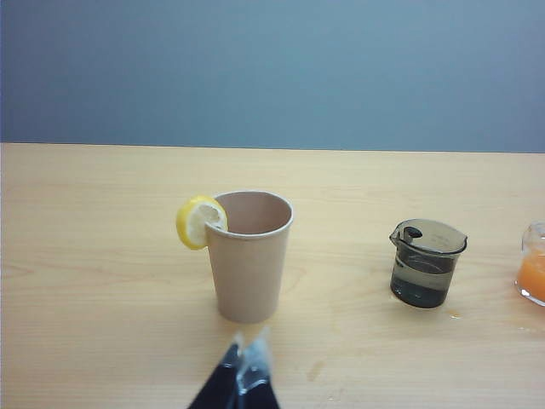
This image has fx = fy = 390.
- If I drew a straight line from the paper cup at (249, 256) to the lemon slice at (197, 221), how long would it be? Answer in millimetres. Roughly is fine.
= 45
- Estimate the camera's range to the surface at (333, 171). Answer in millimetres. Roughly is fine.
= 633
- Estimate depth: the paper cup at (249, 256). Answer in millimetres. Roughly is fine.
= 281
- Which is farther out, the lemon slice at (197, 221) or the surface at (134, 82)?
= surface at (134, 82)
- Quick sanity check: the surface at (250, 38) more than 300 mm out from the camera? True or false?
= true
- Compare the depth of the surface at (20, 15) and the surface at (438, 151); which is closer to the camera?
= surface at (20, 15)
- Depth to the surface at (271, 325), please. Answer in millimetres. Roughly is fine.
= 322
